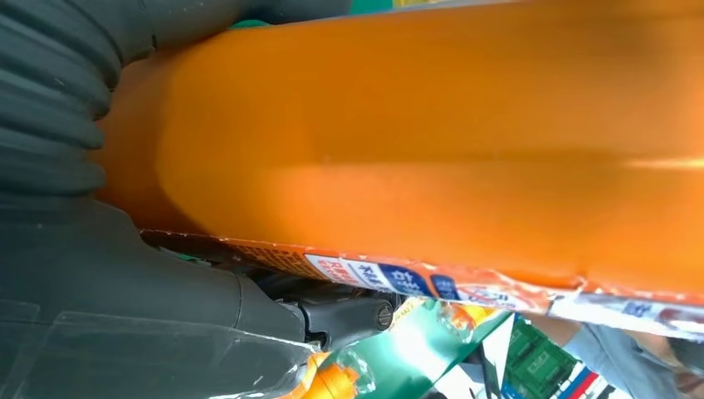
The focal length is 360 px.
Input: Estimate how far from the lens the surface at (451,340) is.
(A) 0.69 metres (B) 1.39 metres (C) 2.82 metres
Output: A
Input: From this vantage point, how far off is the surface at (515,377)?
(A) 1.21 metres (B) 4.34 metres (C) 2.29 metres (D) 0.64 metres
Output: C
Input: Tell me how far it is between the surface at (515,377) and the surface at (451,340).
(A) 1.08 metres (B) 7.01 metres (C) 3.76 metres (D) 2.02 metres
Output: D
